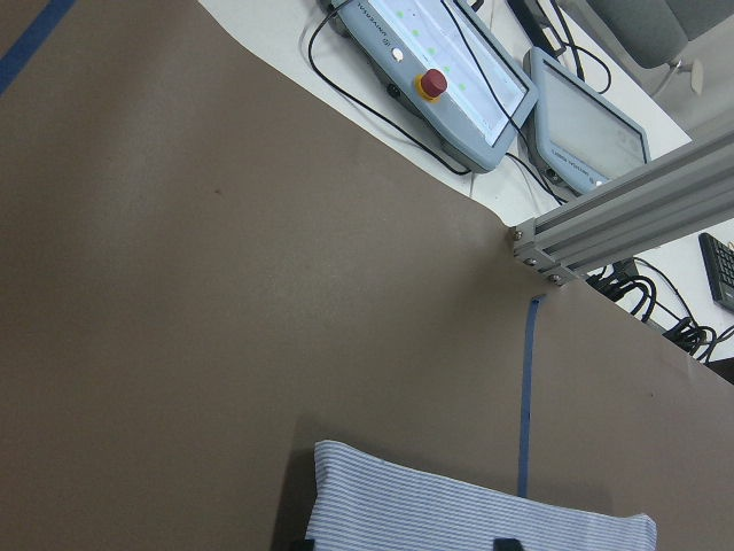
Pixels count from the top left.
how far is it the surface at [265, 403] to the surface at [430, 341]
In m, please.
0.135 m
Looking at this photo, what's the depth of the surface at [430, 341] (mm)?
380 mm
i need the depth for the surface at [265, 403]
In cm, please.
29.3 cm
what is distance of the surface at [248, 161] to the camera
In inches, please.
13.4 in
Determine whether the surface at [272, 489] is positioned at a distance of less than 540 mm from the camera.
yes
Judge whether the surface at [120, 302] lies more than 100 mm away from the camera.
yes
